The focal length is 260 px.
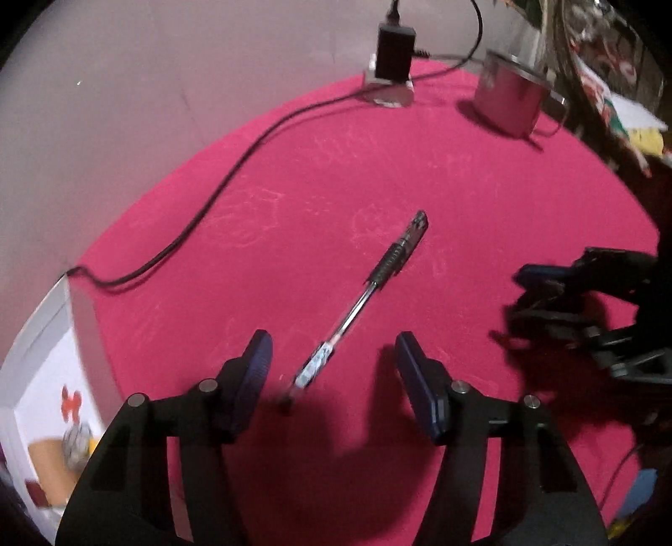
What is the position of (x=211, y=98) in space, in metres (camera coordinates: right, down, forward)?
(-0.116, -0.169, 0.185)

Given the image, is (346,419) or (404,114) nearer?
(346,419)

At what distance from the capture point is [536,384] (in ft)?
0.366

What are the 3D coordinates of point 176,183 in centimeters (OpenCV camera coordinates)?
(-14.3, -8.4, 19.6)

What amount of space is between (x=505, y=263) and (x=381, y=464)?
0.147 m

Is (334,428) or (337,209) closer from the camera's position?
(334,428)

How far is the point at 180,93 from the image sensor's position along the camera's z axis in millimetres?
159

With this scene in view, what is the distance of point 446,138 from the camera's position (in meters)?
0.210

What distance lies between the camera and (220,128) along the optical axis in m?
0.217

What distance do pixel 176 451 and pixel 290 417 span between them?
2.98 inches

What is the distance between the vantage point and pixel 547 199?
176 mm

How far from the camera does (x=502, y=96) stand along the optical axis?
18.6 centimetres

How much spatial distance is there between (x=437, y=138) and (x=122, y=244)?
12.02 inches

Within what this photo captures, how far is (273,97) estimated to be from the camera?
0.235 m

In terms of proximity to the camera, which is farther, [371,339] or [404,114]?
[404,114]

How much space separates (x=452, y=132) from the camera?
21.5 centimetres

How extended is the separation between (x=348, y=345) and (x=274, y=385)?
44mm

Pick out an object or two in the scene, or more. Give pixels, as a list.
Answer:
- clear-barrelled black-grip pen (366,294)
